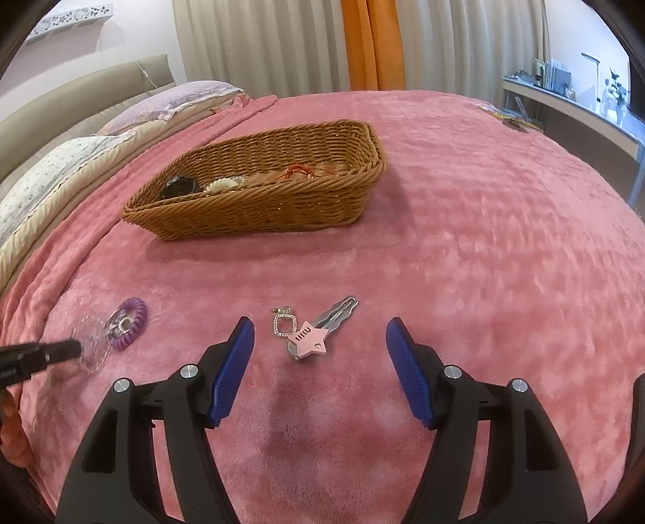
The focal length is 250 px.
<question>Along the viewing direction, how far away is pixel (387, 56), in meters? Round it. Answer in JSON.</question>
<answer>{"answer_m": 1.29}</answer>
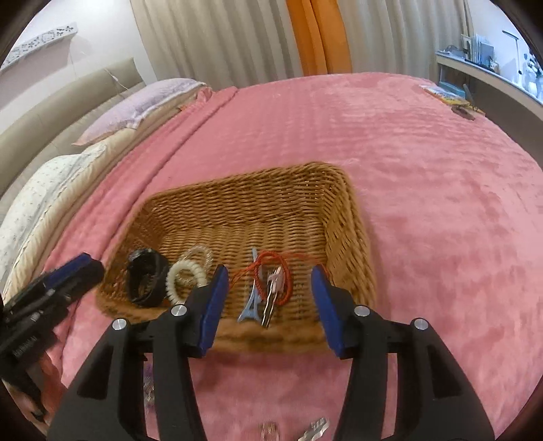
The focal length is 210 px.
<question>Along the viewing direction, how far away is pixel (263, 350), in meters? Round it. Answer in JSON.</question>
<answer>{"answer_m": 0.11}</answer>
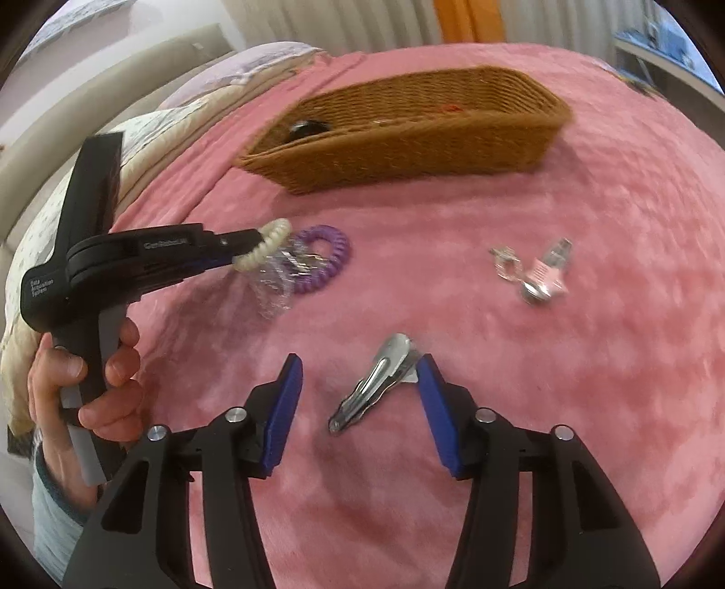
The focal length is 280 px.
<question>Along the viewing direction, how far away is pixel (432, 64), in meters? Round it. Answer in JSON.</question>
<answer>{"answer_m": 0.52}</answer>
